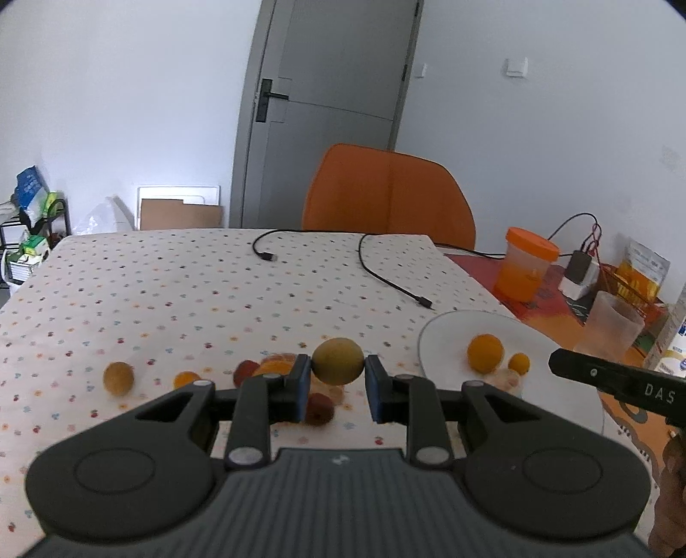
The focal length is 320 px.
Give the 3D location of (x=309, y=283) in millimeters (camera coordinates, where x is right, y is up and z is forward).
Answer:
(-41, 4, 413)

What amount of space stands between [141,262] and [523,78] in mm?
1295

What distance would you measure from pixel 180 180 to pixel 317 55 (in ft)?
3.26

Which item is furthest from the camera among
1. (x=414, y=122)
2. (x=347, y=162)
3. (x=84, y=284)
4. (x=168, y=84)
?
(x=414, y=122)

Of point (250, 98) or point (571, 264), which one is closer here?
point (571, 264)

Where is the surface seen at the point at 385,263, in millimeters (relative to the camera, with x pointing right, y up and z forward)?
(71, 37, 509)

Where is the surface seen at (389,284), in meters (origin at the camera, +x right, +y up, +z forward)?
(0.067, 0.003, 0.439)

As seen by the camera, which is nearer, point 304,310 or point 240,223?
point 304,310

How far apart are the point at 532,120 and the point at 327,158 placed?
0.77m

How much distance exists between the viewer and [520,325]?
34.0 cm

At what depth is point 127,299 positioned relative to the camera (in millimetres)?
305

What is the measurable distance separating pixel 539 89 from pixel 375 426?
118.8 cm

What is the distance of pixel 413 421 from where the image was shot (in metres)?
0.07

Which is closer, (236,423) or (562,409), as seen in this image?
(236,423)

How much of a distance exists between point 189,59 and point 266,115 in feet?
1.79

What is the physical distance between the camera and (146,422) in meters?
0.06

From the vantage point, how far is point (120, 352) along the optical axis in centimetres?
23.9

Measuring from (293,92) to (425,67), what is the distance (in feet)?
2.42

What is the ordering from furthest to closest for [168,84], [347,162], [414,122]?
[414,122], [168,84], [347,162]

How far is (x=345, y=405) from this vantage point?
24.8 cm

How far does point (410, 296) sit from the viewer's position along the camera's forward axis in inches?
16.85

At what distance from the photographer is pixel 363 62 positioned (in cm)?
145.9

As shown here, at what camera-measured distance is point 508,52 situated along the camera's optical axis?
875 mm
